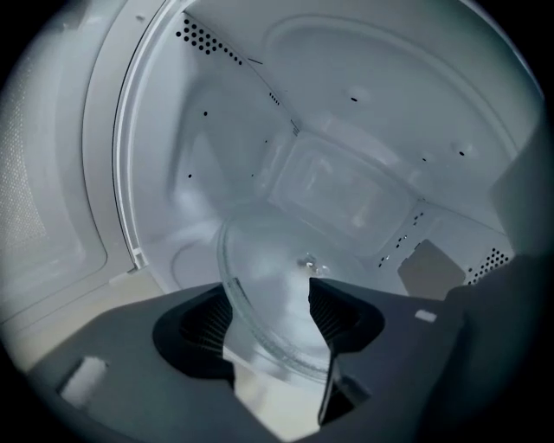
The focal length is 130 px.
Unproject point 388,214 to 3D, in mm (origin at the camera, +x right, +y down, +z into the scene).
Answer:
(219, -11, 210)

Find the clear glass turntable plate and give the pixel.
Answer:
[260,251]

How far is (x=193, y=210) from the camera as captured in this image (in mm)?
134

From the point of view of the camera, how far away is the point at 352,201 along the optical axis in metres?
0.238

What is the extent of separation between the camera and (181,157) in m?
0.094

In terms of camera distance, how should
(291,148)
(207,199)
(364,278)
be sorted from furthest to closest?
1. (291,148)
2. (364,278)
3. (207,199)

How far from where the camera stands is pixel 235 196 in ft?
0.671

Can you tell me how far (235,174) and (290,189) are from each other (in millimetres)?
128

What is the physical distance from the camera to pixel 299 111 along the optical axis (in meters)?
0.161

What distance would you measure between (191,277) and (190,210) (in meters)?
0.073

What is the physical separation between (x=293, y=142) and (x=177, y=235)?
25.0 cm

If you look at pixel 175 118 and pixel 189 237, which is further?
pixel 189 237

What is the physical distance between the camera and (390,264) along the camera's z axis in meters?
0.177

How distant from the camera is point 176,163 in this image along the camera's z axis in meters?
0.091

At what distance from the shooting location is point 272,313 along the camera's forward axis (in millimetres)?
101

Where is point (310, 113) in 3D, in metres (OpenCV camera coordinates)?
(0.051, -0.160, 0.162)

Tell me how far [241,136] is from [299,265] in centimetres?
18.7

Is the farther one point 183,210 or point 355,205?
point 355,205
